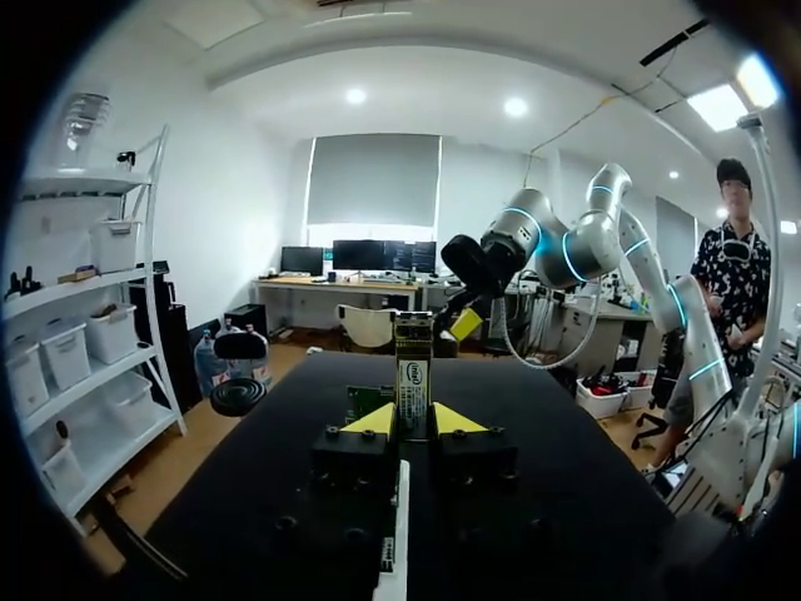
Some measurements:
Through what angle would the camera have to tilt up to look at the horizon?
Approximately 10 deg.

